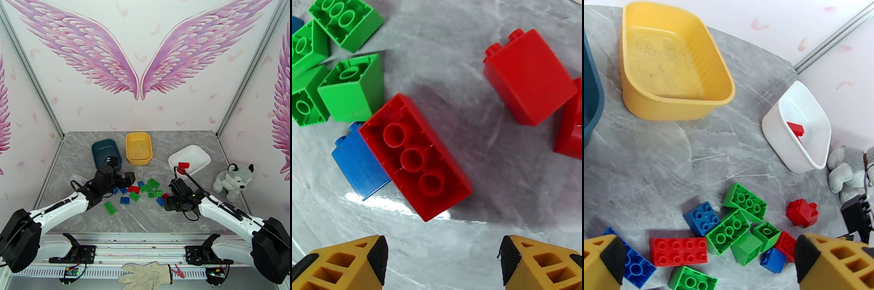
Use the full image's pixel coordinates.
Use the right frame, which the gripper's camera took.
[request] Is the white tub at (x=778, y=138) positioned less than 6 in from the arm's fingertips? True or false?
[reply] False
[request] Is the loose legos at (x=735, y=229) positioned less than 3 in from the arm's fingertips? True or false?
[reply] False
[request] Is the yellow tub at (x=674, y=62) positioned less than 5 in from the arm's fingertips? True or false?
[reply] False
